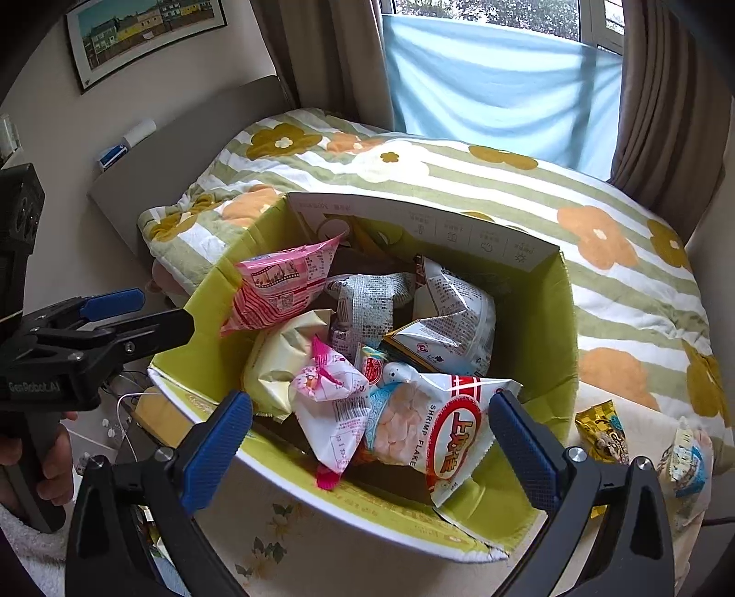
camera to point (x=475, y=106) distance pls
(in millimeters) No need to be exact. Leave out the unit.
924
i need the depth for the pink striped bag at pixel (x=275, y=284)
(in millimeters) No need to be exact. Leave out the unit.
227
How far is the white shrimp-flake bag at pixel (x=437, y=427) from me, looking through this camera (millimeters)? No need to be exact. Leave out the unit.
177
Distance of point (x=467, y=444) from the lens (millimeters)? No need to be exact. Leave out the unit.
173
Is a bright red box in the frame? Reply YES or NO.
NO
